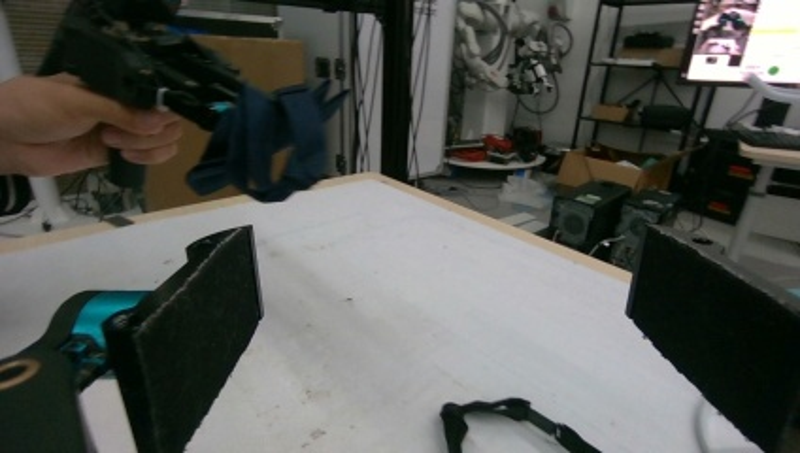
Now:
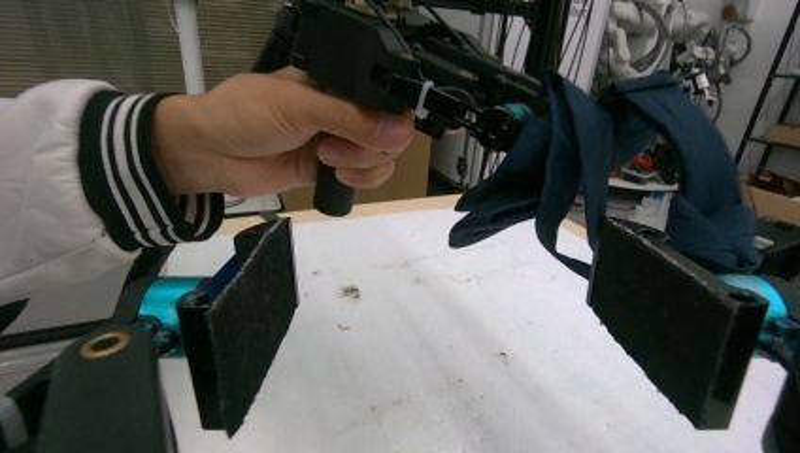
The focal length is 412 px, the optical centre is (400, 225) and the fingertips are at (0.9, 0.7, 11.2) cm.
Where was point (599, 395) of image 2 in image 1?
[429, 315]
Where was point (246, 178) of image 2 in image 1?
[39, 160]
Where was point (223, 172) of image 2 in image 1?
[16, 156]
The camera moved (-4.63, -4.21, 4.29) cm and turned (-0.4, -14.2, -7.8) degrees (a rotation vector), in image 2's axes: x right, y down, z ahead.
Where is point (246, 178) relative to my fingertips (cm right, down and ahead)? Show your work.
Match in image 1: (39, 160)
Lens distortion: small
With the camera's turn undone = (39, 160) rotated by (0.4, 14.2, 7.8) degrees = (199, 132)
Shift in x = 199 − 246 = -47 px
Pixels from centre = 199 − 400 = -201 px
Depth = (focal length × move right − pixels from centre × move ahead) ÷ shift = (412 × (-4.63) − (-201) × 4.29) ÷ (-47) = (-1907.56 − (-862.29)) ÷ (-47) = -1045.27 ÷ (-47) = 22.2 cm
Right of the camera = (x − centre x) × depth ÷ focal length = (246 − 400) × 22.2 ÷ 412 = -8.3 cm
Down from the camera = (y − centre y) × depth ÷ focal length = (178 − 225) × 22.2 ÷ 412 = -2.5 cm
Offset = (right, down, depth) − fingertips = (-8.3, -2.5, 22.2) − (0.9, 0.7, 11.2) = (-9.2, -3.2, 11.0) cm
Between the fingers? no
